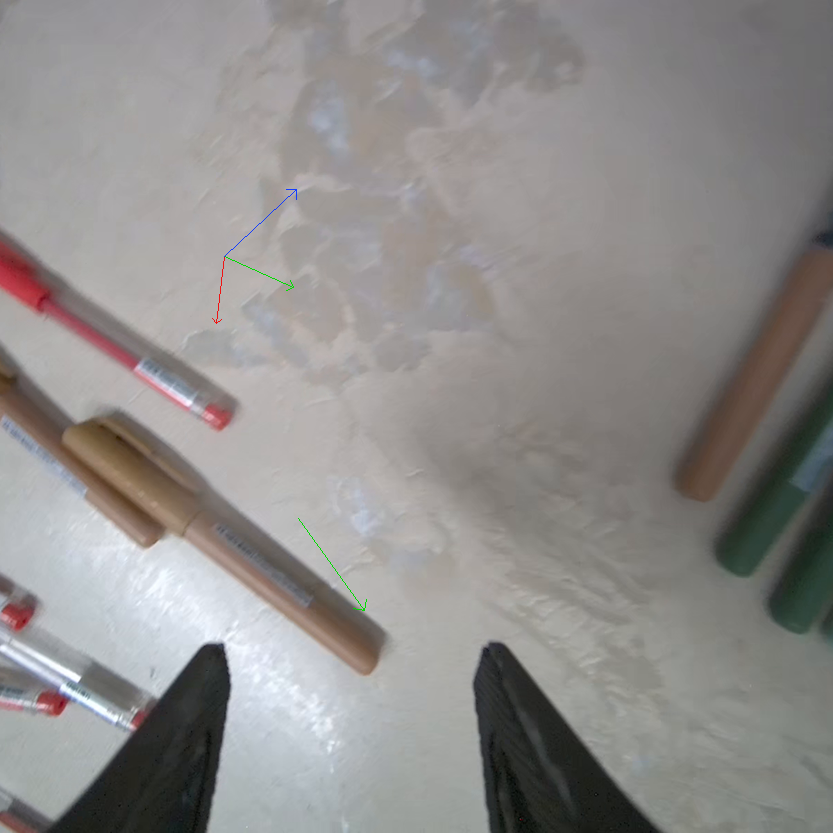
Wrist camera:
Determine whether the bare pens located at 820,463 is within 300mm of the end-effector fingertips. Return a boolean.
True
